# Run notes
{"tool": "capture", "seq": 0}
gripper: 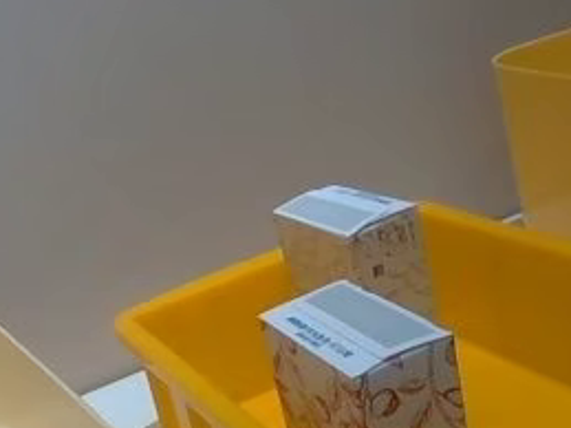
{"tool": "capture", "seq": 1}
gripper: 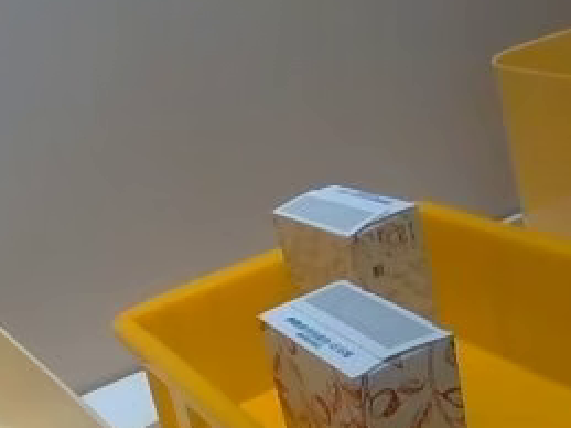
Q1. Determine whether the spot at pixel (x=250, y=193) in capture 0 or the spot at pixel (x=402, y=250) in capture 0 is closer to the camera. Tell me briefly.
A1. The closer one is the spot at pixel (x=402, y=250) in capture 0.

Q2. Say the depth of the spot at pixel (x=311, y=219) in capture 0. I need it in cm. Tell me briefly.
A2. Close to 38.4 centimetres.

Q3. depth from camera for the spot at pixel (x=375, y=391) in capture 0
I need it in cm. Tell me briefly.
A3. Somewhere near 25.5 centimetres.

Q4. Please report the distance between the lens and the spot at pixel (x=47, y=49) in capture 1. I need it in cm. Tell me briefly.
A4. The depth is 45.0 centimetres.

